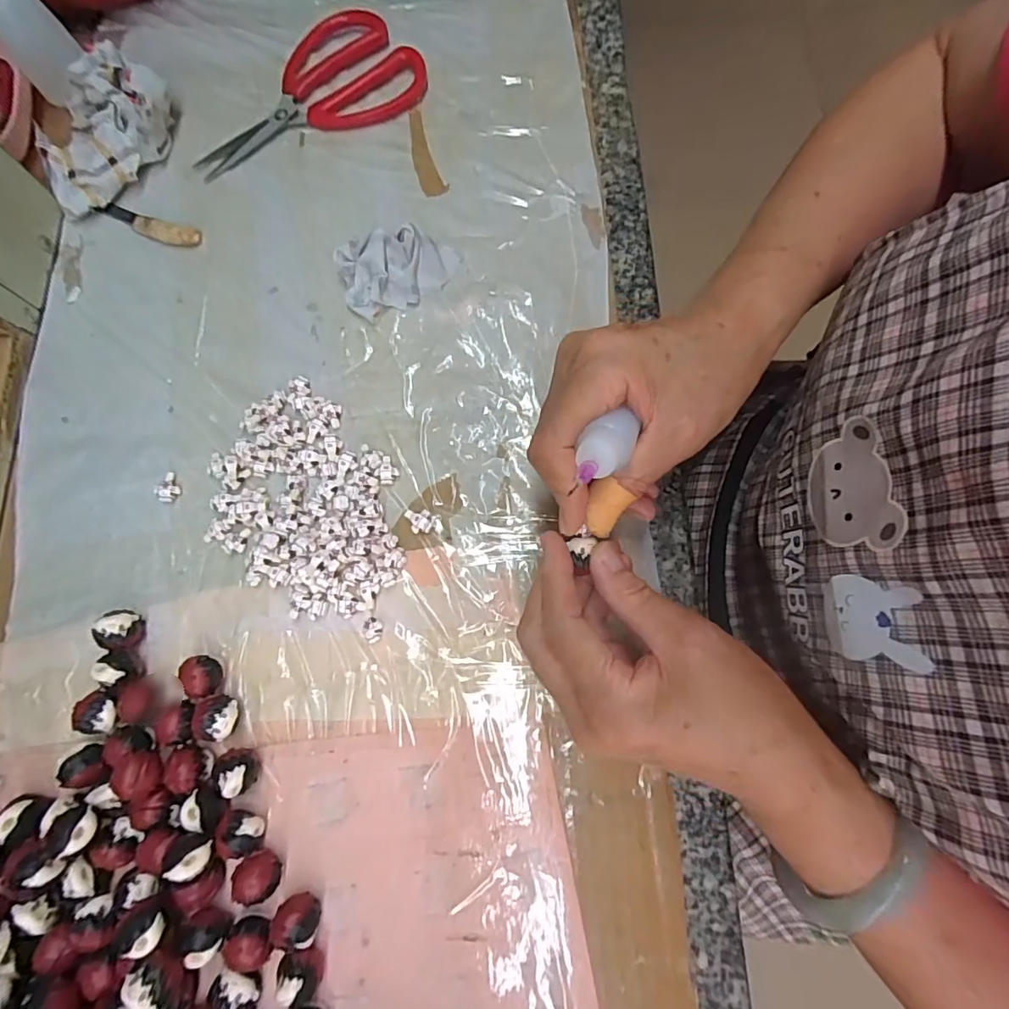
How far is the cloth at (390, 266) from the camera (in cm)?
30.3
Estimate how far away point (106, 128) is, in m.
0.318
